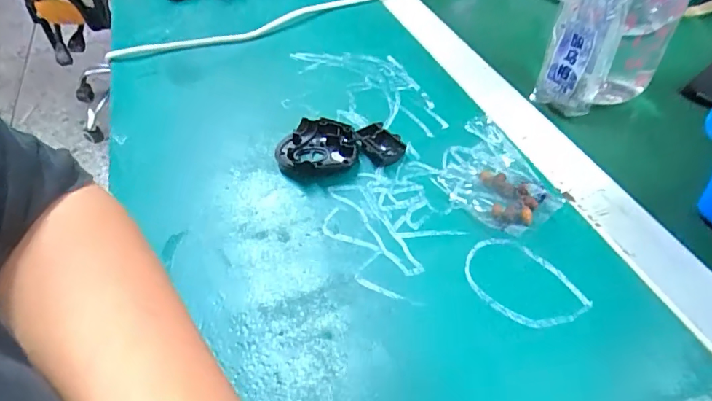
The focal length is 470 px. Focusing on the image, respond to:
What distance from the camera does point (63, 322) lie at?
0.656 ft

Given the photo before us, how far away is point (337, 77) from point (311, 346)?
0.877 ft

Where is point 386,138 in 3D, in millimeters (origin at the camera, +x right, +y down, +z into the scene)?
(23, -48, 365)

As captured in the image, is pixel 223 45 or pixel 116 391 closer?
pixel 116 391

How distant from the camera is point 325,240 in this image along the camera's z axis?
310 millimetres

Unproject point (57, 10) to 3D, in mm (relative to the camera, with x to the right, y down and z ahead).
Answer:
(-810, -515, 1277)

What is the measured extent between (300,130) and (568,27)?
0.22 metres

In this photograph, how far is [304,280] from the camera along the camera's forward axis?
0.943ft

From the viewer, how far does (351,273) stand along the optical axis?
289mm

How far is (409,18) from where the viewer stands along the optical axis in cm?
54.7

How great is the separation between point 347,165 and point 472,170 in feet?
0.30

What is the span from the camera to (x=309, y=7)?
0.53 m

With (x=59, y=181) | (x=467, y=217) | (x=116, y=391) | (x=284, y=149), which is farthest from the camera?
(x=284, y=149)

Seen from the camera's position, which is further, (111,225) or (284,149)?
(284,149)

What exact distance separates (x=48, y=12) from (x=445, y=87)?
4.536ft

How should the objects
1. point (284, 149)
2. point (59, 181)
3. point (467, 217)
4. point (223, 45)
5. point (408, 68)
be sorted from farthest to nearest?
1. point (223, 45)
2. point (408, 68)
3. point (284, 149)
4. point (467, 217)
5. point (59, 181)

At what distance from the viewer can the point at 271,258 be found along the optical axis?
302 mm

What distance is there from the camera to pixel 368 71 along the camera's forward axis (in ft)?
1.45

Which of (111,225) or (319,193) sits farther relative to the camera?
(319,193)

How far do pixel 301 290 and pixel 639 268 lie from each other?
0.20m

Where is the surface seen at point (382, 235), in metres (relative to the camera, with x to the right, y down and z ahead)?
(0.017, 0.023, 0.308)

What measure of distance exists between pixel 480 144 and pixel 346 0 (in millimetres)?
282

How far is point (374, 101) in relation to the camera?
0.42 metres
